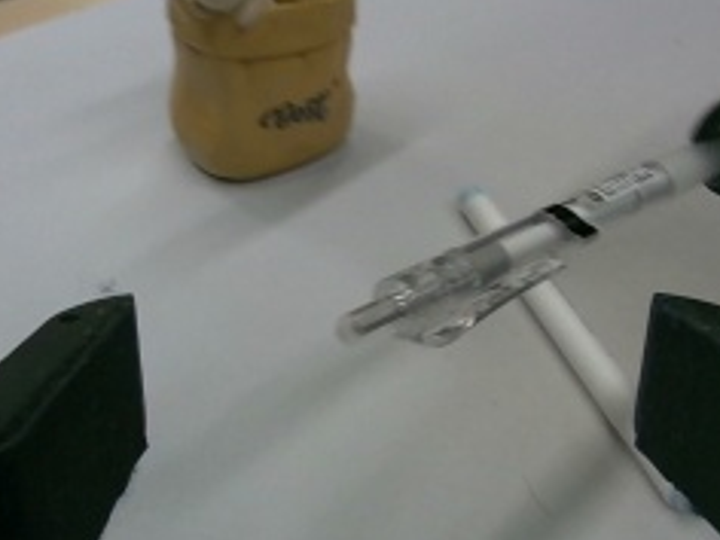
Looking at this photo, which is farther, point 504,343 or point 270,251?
point 270,251

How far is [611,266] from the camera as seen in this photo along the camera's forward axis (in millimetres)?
269

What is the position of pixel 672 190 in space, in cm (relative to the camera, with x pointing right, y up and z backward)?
(7.6, 1.9, -16.5)

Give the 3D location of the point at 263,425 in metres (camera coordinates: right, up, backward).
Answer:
(-0.031, -0.050, -0.210)

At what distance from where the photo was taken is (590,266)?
0.268m

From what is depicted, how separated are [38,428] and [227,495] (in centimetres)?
13.6

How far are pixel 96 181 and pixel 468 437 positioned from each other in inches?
7.79

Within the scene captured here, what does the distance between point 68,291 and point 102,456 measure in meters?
0.184

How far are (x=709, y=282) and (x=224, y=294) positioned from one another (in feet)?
0.623

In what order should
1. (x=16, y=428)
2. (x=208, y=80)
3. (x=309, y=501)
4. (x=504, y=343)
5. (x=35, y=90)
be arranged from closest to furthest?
(x=16, y=428) → (x=309, y=501) → (x=504, y=343) → (x=208, y=80) → (x=35, y=90)

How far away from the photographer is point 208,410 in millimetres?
213

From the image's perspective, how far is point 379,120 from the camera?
0.337 meters

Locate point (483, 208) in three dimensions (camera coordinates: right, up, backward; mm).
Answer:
(50, 25, -274)

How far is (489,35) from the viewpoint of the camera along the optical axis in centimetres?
40.8

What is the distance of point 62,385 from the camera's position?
0.072 meters

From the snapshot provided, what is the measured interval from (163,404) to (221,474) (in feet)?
0.109

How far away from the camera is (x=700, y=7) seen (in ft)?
1.471

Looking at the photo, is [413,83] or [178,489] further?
[413,83]

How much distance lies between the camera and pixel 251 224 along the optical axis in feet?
0.912

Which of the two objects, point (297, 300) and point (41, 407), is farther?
point (297, 300)

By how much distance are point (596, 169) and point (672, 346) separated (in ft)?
0.792

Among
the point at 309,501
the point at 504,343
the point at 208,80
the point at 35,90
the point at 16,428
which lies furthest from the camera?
the point at 35,90

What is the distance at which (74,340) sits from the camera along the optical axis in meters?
0.081
